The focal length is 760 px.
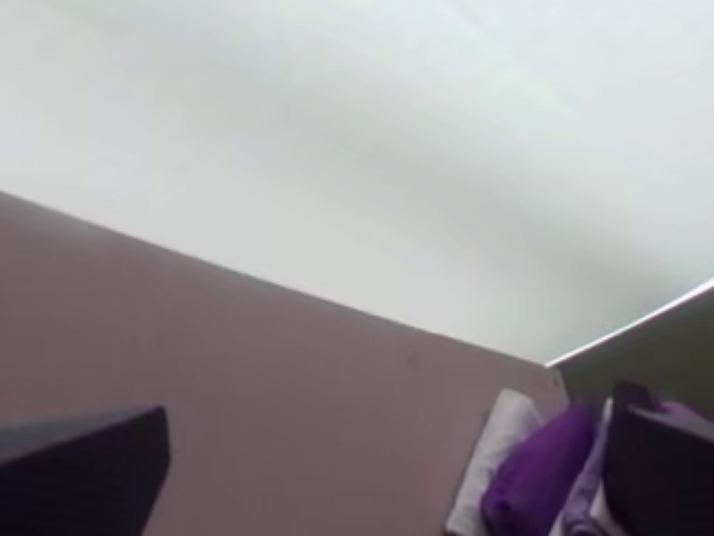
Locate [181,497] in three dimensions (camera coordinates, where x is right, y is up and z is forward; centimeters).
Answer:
(-11.3, -14.8, 46.7)

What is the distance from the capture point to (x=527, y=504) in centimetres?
63.6

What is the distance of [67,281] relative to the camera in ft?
1.564

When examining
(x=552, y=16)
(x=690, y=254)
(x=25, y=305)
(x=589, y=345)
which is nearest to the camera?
(x=25, y=305)

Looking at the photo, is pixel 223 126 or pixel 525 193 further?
pixel 525 193

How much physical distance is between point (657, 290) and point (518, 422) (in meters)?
0.441

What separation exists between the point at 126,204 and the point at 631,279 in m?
0.691

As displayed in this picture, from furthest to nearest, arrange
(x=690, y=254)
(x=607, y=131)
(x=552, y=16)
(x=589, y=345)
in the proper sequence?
(x=589, y=345) → (x=690, y=254) → (x=607, y=131) → (x=552, y=16)

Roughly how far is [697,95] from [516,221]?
25.0cm

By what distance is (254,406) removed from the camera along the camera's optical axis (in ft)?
1.814

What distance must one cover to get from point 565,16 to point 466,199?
25.0cm

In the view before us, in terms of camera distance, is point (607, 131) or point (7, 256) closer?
point (7, 256)

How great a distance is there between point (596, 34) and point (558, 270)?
40.4 cm

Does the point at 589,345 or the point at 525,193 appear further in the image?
the point at 589,345

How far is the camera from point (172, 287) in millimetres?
547

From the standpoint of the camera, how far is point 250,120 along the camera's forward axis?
0.641 meters

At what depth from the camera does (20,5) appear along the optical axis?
0.484m

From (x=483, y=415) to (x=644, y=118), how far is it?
0.349 metres

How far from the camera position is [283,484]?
535 mm

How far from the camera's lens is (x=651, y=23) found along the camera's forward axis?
0.618 meters

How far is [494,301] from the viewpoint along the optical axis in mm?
1001

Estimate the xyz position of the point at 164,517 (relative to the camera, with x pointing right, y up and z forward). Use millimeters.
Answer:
(-121, -156, 448)

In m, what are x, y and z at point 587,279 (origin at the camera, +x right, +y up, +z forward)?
(0.311, -0.016, 1.000)
